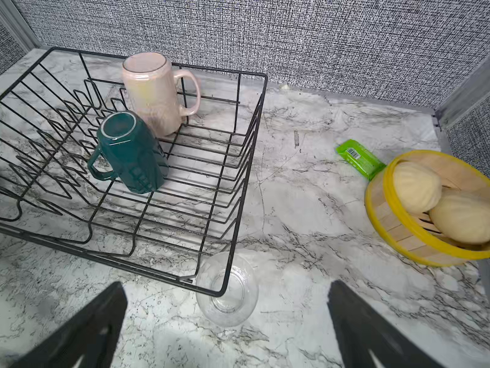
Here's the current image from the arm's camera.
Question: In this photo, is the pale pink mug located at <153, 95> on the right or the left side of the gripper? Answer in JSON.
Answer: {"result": "left"}

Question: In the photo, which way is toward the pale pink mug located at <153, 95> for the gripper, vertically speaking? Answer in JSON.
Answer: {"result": "up"}

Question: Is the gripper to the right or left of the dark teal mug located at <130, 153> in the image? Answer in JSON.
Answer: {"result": "right"}

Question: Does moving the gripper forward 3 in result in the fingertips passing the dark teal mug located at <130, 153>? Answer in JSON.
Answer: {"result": false}

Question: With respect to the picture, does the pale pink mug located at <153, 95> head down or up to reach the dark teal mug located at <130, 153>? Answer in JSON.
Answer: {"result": "down"}

